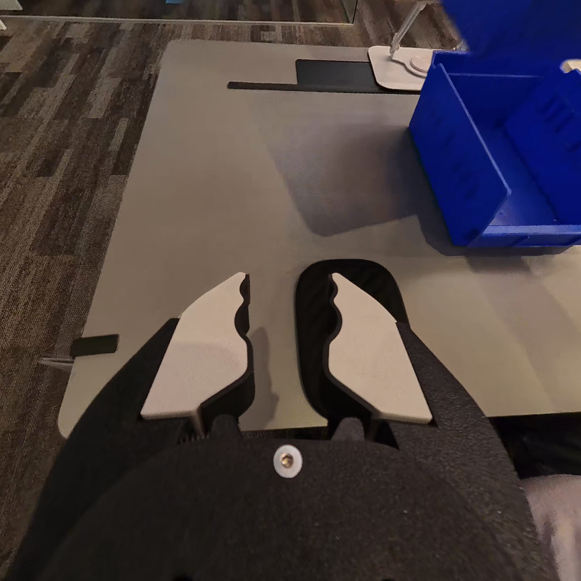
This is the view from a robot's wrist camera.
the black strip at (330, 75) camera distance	506 mm
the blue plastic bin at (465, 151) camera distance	307 mm
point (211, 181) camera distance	371 mm
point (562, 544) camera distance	252 mm
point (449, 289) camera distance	317 mm
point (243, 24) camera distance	2094 mm
